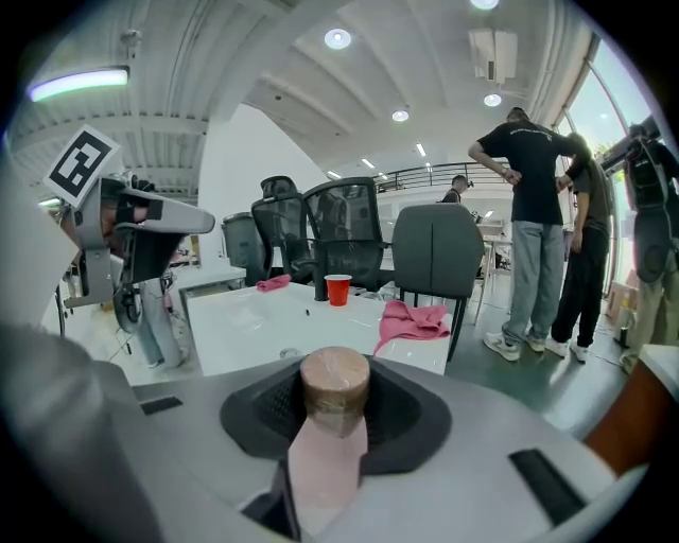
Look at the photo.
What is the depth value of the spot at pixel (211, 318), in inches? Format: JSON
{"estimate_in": 14.2}
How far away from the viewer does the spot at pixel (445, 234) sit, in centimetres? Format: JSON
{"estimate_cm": 59.0}
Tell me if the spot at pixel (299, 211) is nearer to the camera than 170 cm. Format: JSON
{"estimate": true}
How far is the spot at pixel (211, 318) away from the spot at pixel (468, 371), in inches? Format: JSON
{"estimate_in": 47.4}
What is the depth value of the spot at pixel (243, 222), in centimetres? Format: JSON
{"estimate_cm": 148.2}
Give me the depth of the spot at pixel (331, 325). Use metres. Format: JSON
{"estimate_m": 0.347}
